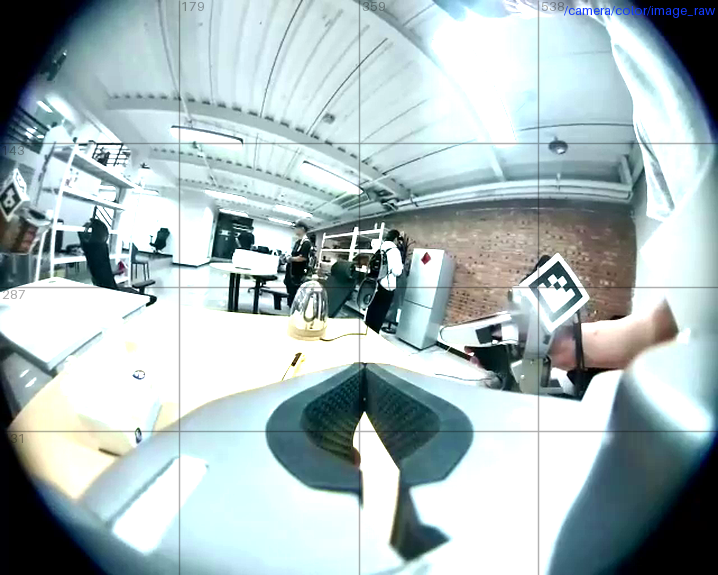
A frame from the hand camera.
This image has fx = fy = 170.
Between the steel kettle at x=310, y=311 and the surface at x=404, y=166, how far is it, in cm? around 295cm
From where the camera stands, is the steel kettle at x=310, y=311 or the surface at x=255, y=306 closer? the steel kettle at x=310, y=311
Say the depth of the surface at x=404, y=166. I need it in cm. around 249cm
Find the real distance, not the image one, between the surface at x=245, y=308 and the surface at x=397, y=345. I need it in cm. around 266cm
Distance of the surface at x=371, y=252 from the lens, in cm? around 343cm
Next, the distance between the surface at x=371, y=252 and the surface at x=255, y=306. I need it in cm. around 236cm
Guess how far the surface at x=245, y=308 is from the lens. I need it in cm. around 262cm
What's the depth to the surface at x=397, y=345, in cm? around 251cm
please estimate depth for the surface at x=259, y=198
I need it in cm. around 445cm
